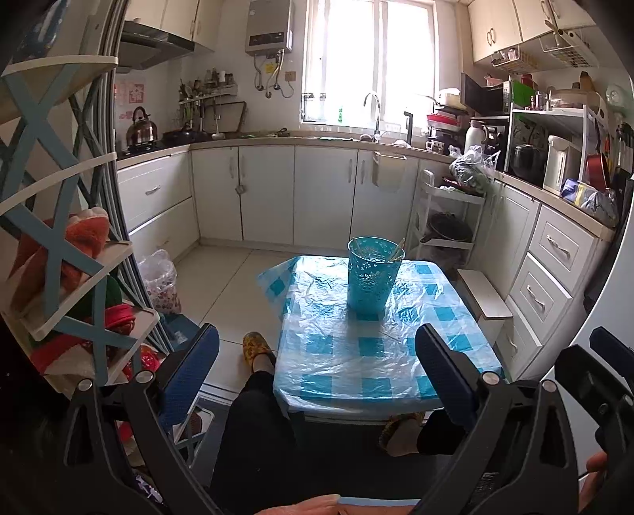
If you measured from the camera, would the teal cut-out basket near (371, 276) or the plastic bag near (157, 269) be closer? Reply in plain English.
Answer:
In the depth comparison of the teal cut-out basket near (371, 276) and the plastic bag near (157, 269), the closer one is the teal cut-out basket.
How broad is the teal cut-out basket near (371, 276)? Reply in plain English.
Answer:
The real width of the teal cut-out basket near (371, 276) is roughly 11.3 cm.
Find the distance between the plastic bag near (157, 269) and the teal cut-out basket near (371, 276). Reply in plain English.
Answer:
The real-world distance between the plastic bag near (157, 269) and the teal cut-out basket near (371, 276) is approximately 97.4 cm.
